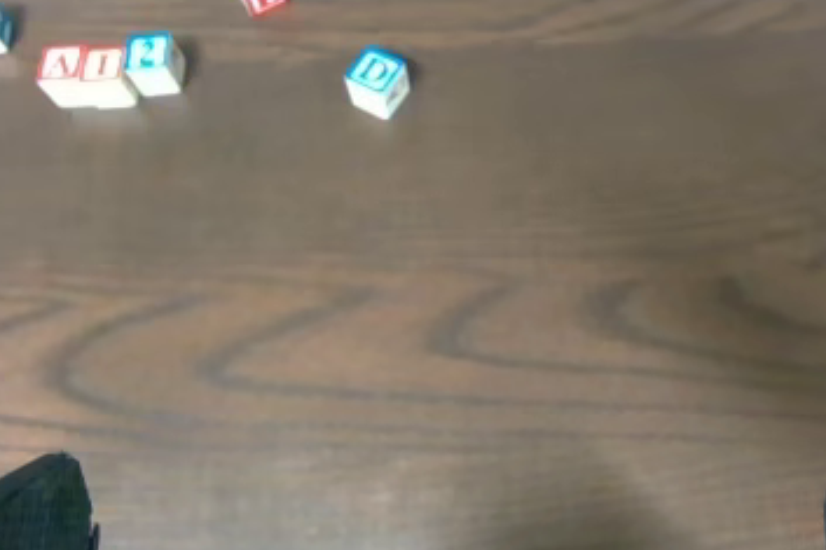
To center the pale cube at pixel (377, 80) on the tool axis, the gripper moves 4.7 centimeters left and 4.3 centimeters down.
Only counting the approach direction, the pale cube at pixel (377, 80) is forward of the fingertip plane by 41.4 centimeters.
